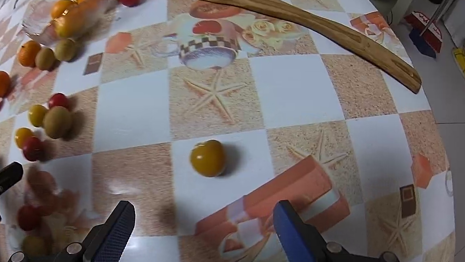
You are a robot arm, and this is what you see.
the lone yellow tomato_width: 2.1 cm.
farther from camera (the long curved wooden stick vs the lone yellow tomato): The long curved wooden stick.
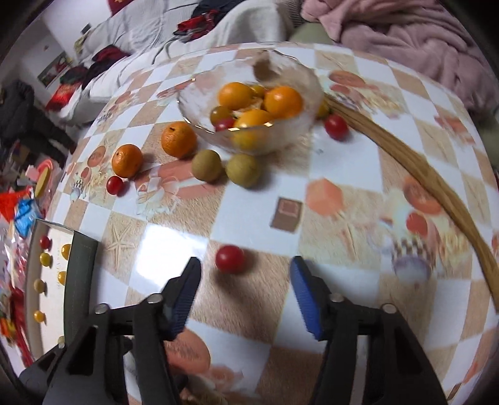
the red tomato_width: 2.1 cm.
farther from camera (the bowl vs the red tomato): The bowl.
